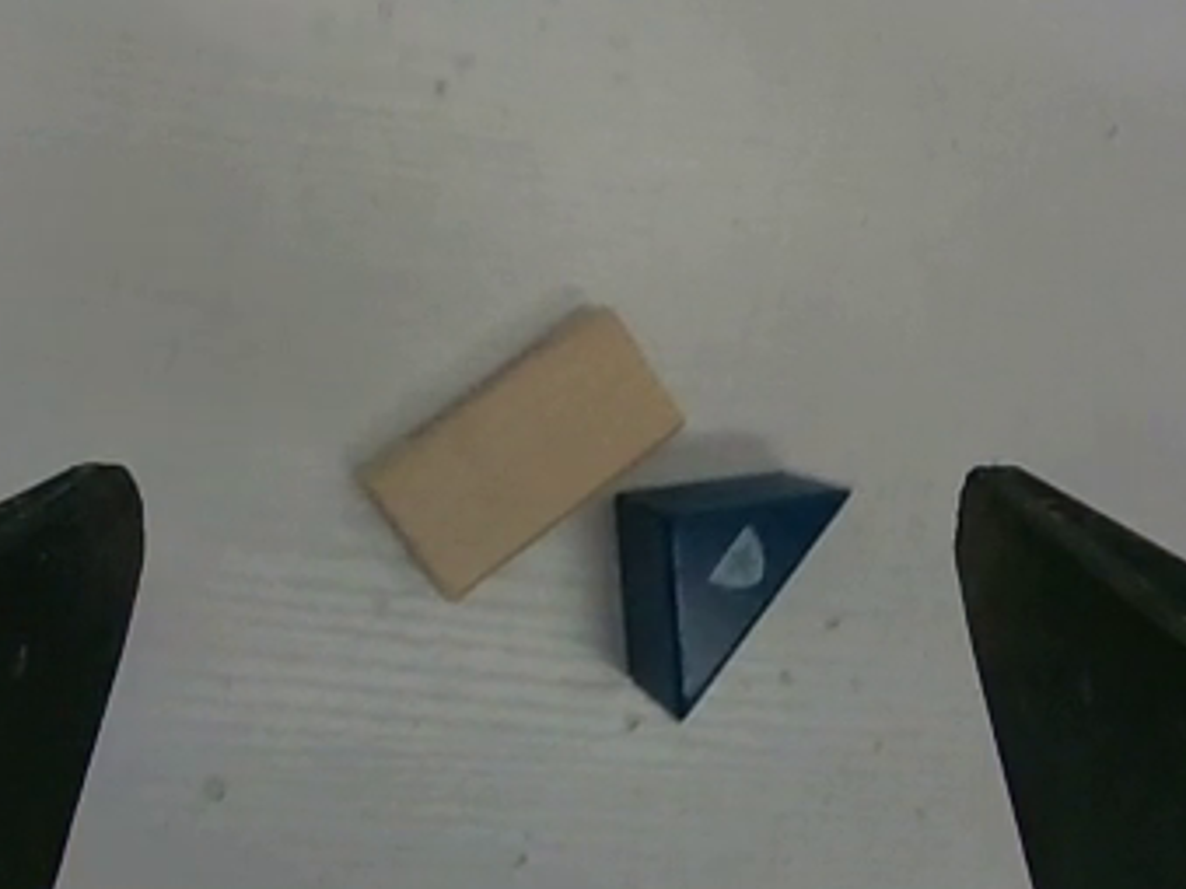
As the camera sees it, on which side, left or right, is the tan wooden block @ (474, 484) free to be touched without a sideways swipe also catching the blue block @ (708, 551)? left
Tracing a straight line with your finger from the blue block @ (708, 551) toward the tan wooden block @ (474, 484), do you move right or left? left
